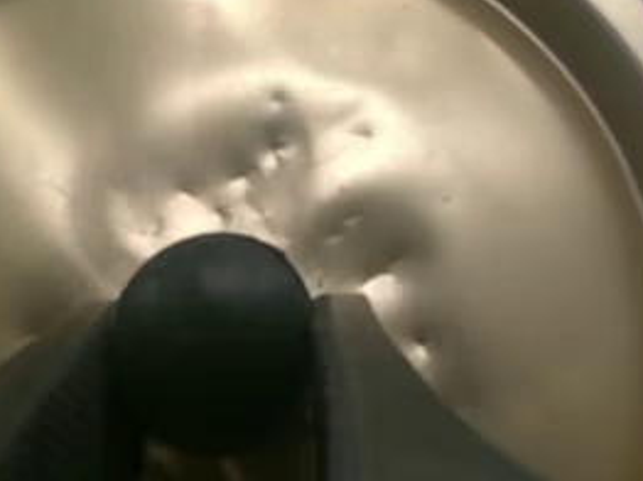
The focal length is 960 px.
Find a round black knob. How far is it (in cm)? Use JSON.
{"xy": [212, 344], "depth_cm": 12.1}
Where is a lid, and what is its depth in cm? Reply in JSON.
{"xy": [131, 13], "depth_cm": 14.7}
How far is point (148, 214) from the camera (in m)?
0.14
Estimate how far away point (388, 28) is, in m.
0.15
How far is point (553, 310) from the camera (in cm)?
14.3
